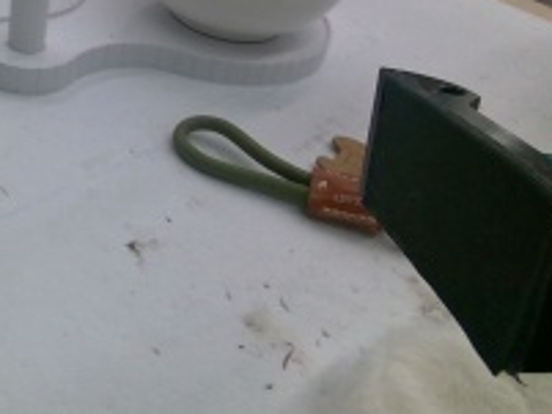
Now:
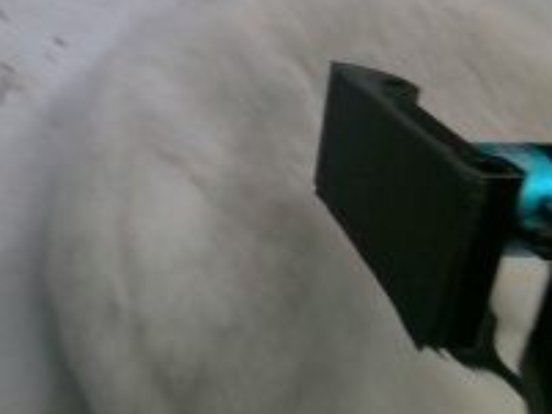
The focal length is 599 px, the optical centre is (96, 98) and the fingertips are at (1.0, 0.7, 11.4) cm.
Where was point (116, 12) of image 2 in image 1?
[366, 318]
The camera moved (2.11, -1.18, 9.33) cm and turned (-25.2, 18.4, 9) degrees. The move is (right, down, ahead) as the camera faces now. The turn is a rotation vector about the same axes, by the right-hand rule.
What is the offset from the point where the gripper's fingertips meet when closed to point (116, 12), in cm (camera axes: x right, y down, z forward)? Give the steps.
Match in image 1: (366, 318)
Lens distortion: too large to triangulate
Estimated depth ≈ 15.9 cm
Right of the camera = (x - centre x) * depth / focal length = (116 - 96) * 15.9 / 599 = 0.5 cm
Down from the camera = (y - centre y) * depth / focal length = (12 - 98) * 15.9 / 599 = -2.3 cm
Offset = (right, down, depth) - fingertips = (0.5, -2.3, 15.9) - (1.0, 0.7, 11.4) = (-0.5, -3.0, 4.5) cm
Between the fingers? no
